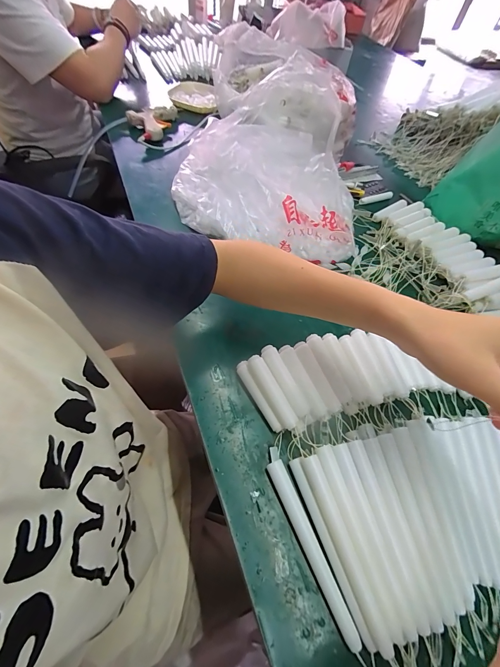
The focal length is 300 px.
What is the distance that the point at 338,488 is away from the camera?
11.39 inches

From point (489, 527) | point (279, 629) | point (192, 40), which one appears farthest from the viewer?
point (192, 40)

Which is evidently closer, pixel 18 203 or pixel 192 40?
pixel 18 203

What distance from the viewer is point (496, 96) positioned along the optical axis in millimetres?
661

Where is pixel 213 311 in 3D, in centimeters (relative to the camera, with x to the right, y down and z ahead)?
(-5.1, -3.1, 42.6)

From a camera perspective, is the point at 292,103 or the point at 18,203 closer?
the point at 18,203

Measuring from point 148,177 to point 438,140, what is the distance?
71.1cm

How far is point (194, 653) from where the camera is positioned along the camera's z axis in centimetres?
60.1

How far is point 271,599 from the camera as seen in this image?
10.01 inches

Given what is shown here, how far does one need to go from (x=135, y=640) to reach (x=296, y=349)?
16.53 inches

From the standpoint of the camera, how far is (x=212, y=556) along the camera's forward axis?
0.488 meters

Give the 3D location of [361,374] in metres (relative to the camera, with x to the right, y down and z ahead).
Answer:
(0.134, 0.049, 0.362)

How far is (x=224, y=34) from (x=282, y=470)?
34.82 inches

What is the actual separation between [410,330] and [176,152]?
66.5 centimetres

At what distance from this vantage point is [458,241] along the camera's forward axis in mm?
525

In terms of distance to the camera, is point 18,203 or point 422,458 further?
point 422,458

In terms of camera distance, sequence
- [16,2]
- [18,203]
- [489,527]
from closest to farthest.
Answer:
[18,203] < [489,527] < [16,2]

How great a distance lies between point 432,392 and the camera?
38.1 cm

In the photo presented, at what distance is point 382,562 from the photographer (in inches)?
10.33

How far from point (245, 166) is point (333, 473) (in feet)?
1.646

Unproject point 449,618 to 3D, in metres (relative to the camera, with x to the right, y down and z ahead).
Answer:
(0.163, 0.232, 0.246)

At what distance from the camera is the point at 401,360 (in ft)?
1.255

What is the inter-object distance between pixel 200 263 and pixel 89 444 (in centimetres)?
19.4
